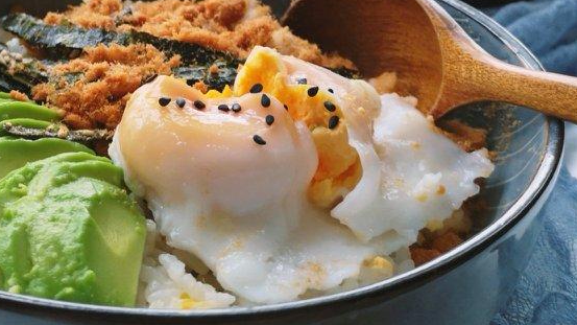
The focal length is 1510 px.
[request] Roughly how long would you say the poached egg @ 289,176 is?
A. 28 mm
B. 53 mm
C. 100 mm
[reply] C
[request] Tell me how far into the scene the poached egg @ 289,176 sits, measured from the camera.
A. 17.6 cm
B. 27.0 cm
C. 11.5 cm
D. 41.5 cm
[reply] D
